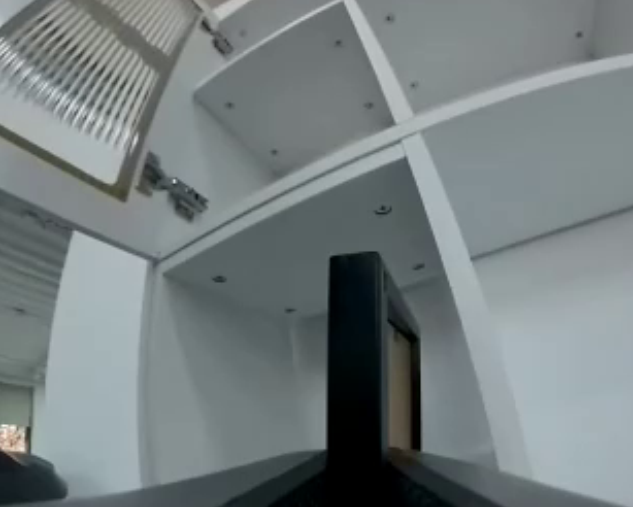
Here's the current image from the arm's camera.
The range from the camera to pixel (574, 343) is 28.0 cm.
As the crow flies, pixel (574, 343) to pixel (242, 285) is 39.4 cm.
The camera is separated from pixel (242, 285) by 34.8 cm.
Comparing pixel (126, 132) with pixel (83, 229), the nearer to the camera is pixel (83, 229).
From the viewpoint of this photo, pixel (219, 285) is 34.1 cm away.
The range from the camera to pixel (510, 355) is 31.4 cm.
